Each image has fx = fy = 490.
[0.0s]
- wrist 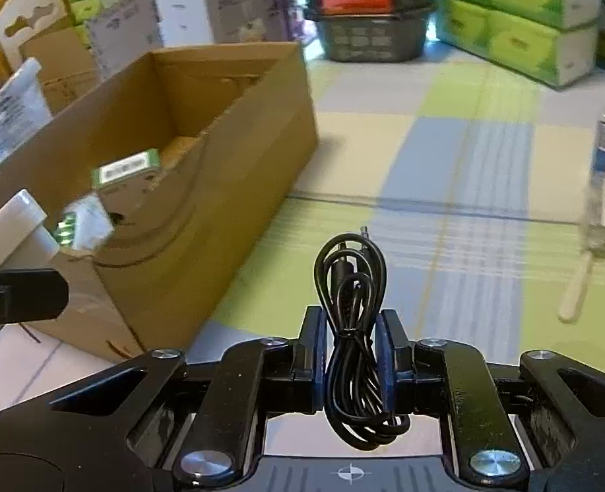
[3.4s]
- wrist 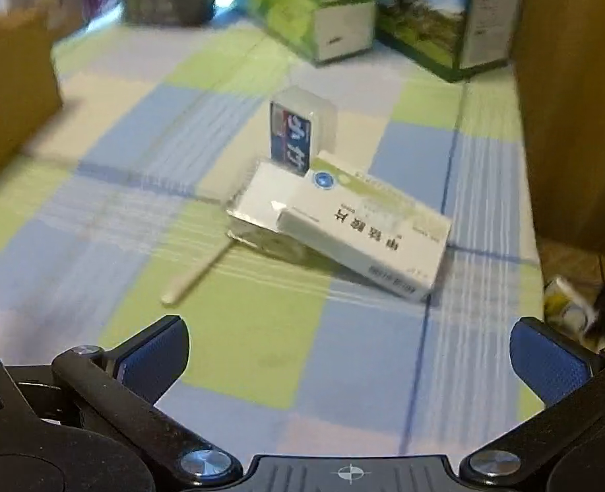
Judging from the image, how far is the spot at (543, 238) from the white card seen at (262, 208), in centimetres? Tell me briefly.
Estimated: 76.0 cm.

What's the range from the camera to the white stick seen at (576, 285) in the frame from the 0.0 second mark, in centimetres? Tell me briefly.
35.3 cm.

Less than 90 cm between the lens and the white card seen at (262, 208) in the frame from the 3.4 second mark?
yes

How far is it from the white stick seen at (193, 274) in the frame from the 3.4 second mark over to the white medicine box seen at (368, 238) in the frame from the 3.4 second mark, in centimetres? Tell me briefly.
Just about 14.2 cm.

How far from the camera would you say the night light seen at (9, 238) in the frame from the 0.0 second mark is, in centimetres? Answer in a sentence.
It's roughly 16.3 cm from the lens.

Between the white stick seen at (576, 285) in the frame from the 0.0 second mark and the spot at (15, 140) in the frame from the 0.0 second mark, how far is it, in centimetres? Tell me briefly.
127.1 cm

